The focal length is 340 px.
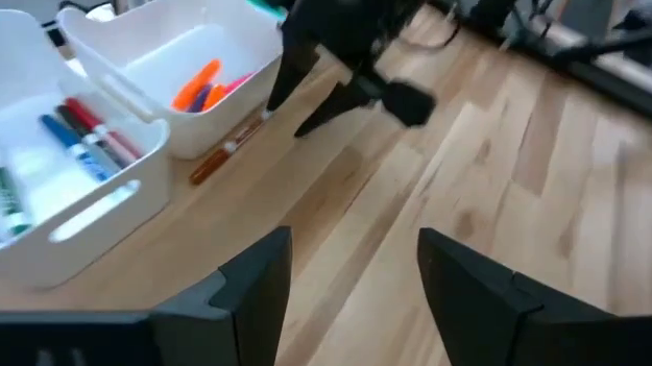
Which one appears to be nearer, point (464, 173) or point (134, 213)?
point (134, 213)

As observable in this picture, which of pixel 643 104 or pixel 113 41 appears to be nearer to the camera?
pixel 113 41

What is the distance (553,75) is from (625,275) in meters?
0.412

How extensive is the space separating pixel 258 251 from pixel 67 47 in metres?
0.431

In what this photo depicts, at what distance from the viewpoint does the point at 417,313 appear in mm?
302

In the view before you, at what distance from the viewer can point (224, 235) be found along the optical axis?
0.981 ft

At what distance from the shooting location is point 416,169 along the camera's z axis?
0.405 m

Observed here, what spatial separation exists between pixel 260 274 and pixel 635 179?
2.177ft

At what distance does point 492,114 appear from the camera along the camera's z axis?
20.25 inches

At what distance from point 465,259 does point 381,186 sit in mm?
297

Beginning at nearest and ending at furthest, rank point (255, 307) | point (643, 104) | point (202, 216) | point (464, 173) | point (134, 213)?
point (255, 307) → point (134, 213) → point (202, 216) → point (464, 173) → point (643, 104)

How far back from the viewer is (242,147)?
0.359 metres

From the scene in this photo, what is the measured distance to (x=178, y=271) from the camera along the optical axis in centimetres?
27.2

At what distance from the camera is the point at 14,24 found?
0.281 meters

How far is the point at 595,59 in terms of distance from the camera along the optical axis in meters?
0.626

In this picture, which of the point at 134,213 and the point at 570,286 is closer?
the point at 134,213

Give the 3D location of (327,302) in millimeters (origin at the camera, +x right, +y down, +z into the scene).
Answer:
(1, 103, 287)

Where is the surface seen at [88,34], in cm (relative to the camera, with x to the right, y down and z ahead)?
(-23.2, -14.4, 32.9)

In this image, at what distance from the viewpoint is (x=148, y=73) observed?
0.371 meters

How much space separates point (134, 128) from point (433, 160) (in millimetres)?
327

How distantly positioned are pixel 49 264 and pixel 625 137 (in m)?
0.802

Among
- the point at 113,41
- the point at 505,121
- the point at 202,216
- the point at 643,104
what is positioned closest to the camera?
the point at 202,216

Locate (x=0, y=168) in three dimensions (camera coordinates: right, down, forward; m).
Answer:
(-0.268, -0.012, 0.280)
